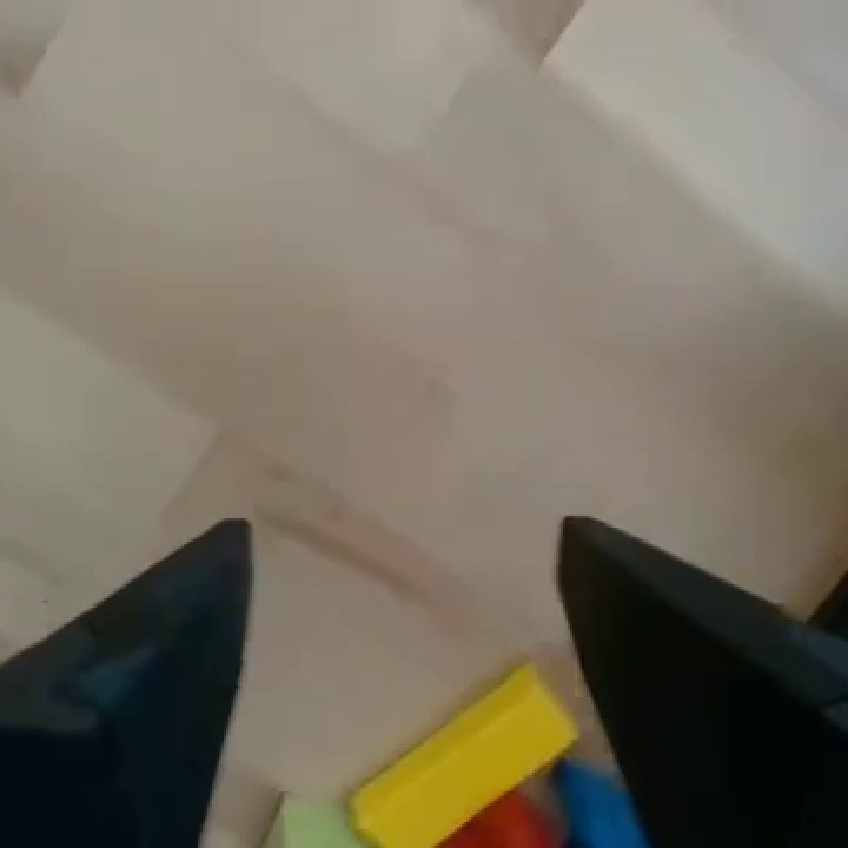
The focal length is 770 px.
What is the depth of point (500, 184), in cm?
22.6
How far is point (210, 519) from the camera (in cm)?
24.0
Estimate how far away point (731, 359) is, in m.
0.244
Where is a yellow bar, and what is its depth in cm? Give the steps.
Position in the image: (507, 733)
Edges: (435, 735), (487, 804)
Size in the image = sqrt((487 - 435)**2 + (804 - 735)**2) = 86 px
Physical size ~ 2.8 cm
Depth = focal length * physical size / size in the image = 770 * 2.8 / 86 = 25.1 cm
